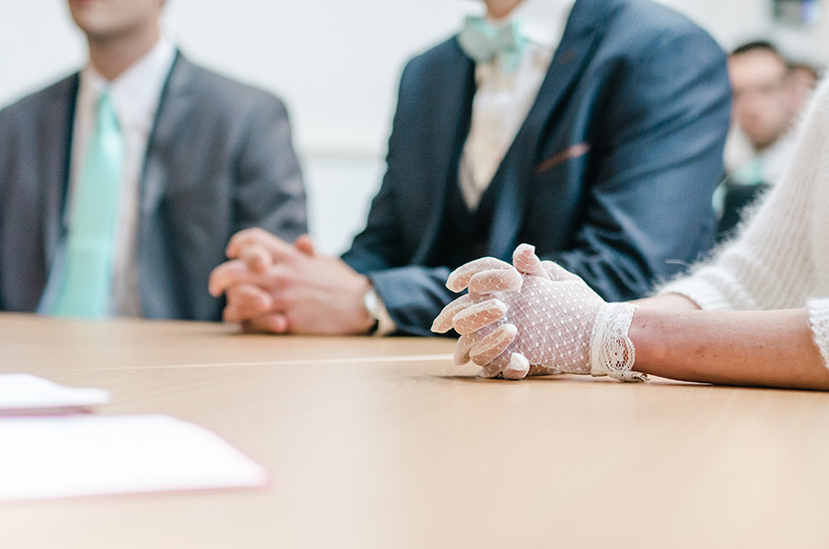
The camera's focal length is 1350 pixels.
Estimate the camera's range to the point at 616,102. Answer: approx. 161.7 cm
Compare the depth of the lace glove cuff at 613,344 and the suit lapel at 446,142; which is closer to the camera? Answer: the lace glove cuff
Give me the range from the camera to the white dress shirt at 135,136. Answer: approx. 211.9 cm
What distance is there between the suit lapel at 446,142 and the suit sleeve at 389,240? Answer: approx. 18.4 cm
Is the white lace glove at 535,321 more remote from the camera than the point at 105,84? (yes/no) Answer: no
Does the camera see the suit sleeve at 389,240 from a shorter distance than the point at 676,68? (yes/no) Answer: no
